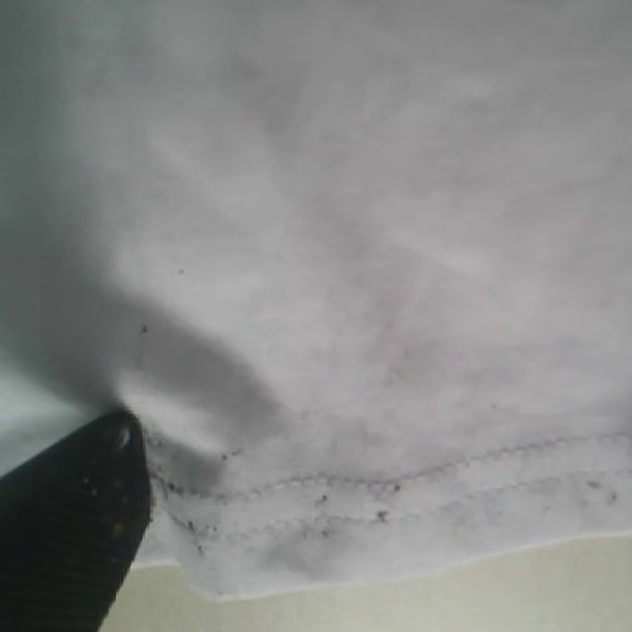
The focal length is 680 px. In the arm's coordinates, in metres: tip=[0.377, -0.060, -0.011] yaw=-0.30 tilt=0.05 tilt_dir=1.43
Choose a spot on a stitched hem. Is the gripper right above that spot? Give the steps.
Stitched hem: at (416, 499)
Spot straight below the gripper: (422, 452)
Gap right in the picture: about -0.001 m
Gap up in the picture: about -0.009 m
Picture right, in the arm's axes = (cos(yaw), sin(yaw)) = (cos(-0.30), sin(-0.30)) = (0.955, -0.296)
Picture up, in the arm's axes = (-sin(yaw), cos(yaw)) = (0.296, 0.955)
Move = gap right * picture right + gap up * picture up = -0.001 * (0.955, -0.296) + (-0.009) * (0.296, 0.955) = (-0.004, -0.008) m
New position = tip + move = (0.377, -0.060) + (-0.004, -0.008) = (0.373, -0.068) m
Length of the move = sqrt((-0.004)^2 + (-0.008)^2) = 0.009 m
Lined up (within 0.02 m)? 0.009 < 0.02, so yes
